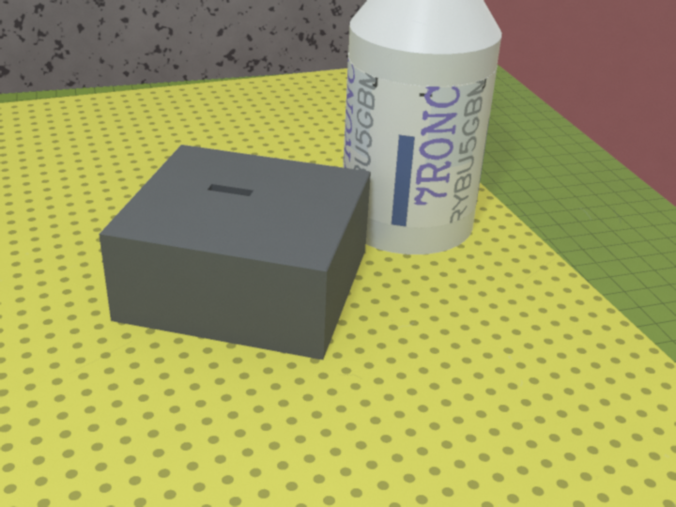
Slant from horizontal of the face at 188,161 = 0 deg
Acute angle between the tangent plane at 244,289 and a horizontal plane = 90 deg
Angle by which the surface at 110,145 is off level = 0 deg
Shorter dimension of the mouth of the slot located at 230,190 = 6 millimeters
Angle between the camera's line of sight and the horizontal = 33 deg
